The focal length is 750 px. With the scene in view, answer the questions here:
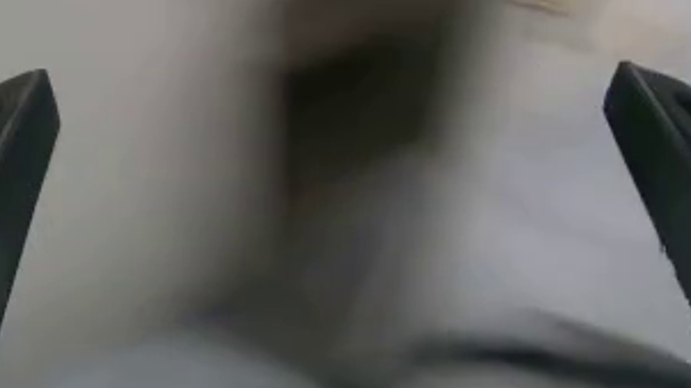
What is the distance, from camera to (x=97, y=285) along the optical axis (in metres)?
0.634

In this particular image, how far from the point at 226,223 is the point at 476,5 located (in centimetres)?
30.1

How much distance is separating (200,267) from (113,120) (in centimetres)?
23.4

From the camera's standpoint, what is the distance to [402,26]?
634 mm

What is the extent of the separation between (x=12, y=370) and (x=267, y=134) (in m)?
0.324

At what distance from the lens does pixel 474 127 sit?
821 millimetres

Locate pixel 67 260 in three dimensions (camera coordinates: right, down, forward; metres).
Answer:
(-0.223, 0.053, 0.588)

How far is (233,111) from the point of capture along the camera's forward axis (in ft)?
1.910

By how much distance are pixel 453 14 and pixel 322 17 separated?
0.493 feet

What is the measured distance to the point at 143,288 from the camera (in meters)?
0.674

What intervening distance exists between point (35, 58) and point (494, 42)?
45.0cm

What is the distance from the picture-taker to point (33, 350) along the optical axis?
66.0 centimetres

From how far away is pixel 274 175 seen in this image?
0.680 m

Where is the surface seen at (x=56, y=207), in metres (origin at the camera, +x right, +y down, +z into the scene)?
(-0.216, 0.010, 0.543)

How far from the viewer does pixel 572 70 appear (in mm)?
865

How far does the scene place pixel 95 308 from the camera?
0.656 metres

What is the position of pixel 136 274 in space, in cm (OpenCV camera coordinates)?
(-18.5, 7.0, 65.3)
